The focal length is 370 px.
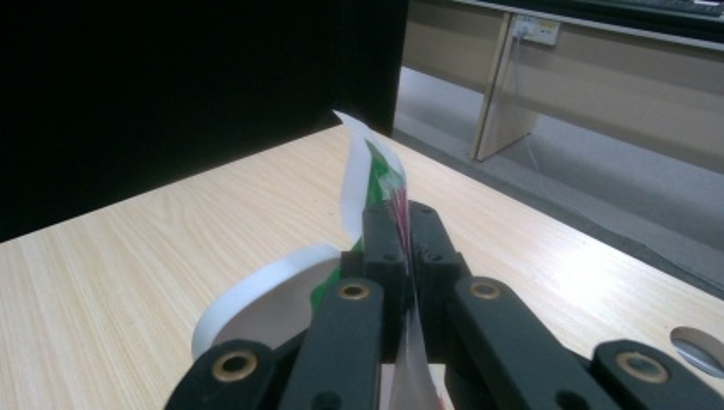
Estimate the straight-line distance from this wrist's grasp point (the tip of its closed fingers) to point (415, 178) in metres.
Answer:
0.433

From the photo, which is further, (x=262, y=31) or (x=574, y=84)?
(x=574, y=84)

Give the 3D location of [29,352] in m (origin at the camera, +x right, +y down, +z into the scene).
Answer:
(-0.268, 0.119, 0.299)

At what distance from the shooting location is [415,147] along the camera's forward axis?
2115 millimetres

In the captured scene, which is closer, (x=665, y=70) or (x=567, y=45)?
(x=665, y=70)

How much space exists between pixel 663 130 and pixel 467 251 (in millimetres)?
1418

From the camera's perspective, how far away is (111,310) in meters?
0.334

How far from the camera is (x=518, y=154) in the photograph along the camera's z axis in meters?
2.094

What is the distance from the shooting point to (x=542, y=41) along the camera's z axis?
4.956 ft

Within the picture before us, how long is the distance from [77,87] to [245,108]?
39.9cm

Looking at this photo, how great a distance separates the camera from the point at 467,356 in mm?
67

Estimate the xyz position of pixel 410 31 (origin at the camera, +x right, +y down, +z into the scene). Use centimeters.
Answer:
(25.8, -91.5, 195.2)

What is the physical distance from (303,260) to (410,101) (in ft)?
8.687

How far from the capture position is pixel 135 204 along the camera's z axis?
0.455m

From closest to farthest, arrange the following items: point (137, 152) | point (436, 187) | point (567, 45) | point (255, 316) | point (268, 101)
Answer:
point (255, 316), point (436, 187), point (137, 152), point (268, 101), point (567, 45)

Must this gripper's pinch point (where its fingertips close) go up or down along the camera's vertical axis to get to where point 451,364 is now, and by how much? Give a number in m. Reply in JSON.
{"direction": "down", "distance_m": 0.026}

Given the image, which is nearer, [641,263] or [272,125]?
[641,263]

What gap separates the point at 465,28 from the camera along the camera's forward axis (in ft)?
5.657

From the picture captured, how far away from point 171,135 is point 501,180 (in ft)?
4.984

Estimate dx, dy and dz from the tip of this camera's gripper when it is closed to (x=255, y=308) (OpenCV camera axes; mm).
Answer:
(-46, 29, 16)

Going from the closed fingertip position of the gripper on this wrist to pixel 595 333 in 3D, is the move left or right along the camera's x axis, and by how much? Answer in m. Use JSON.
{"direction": "right", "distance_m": 0.205}

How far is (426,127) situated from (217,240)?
2.062 metres

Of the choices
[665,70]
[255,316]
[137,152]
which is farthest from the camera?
[665,70]

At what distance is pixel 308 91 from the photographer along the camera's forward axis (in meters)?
1.218

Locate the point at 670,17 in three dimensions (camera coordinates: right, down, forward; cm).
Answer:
(94.9, -57.6, 113.6)

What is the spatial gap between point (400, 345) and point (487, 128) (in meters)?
1.945

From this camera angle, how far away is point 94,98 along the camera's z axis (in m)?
0.799
